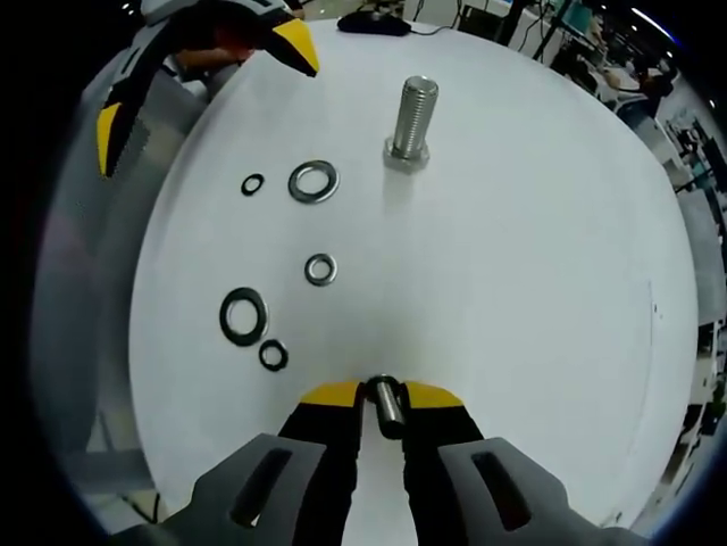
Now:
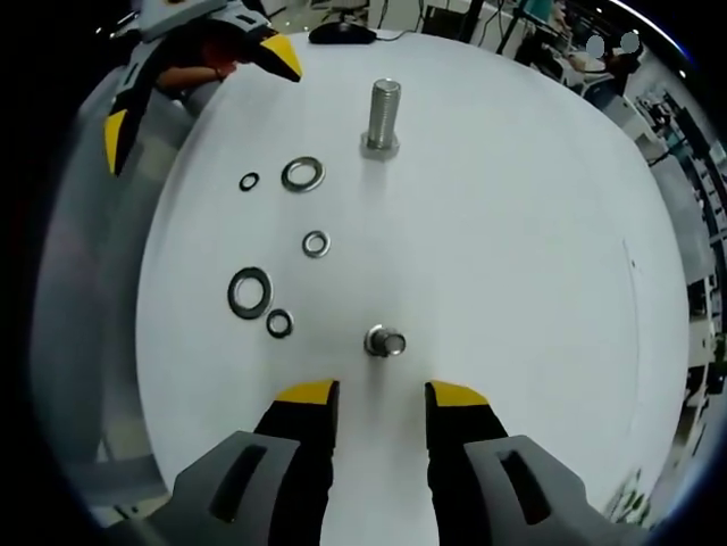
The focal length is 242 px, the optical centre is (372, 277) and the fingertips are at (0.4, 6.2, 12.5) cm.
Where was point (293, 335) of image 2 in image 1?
[287, 367]
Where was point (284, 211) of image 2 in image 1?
[288, 223]
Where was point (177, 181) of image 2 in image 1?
[181, 174]
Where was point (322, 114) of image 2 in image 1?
[342, 111]
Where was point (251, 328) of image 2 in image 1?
[244, 354]
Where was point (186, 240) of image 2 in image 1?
[181, 245]
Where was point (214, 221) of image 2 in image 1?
[211, 226]
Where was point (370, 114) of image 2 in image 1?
[398, 117]
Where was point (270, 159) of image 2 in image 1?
[279, 160]
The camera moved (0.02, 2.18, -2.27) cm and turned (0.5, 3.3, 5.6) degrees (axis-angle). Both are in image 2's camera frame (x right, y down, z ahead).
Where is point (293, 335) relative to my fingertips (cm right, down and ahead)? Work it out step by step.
Match in image 1: (287, 367)
Lens distortion: too large to triangulate
Depth ≈ 14.4 cm
Right of the camera ≈ -5.0 cm
Down from the camera ≈ 3.6 cm
Offset = (right, down, depth) - fingertips = (-5.0, 3.6, 14.4) - (0.4, 6.2, 12.5) = (-5.4, -2.6, 1.9) cm
Between the fingers? no
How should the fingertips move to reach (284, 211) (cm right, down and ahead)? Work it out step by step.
Match in image 1: (288, 223)
Lens distortion: too large to triangulate
Depth ≈ 16.3 cm
Right of the camera ≈ -6.4 cm
Down from the camera ≈ -4.9 cm
Offset = (right, down, depth) - fingertips = (-6.4, -4.9, 16.3) - (0.4, 6.2, 12.5) = (-6.8, -11.1, 3.8) cm
Between the fingers? no
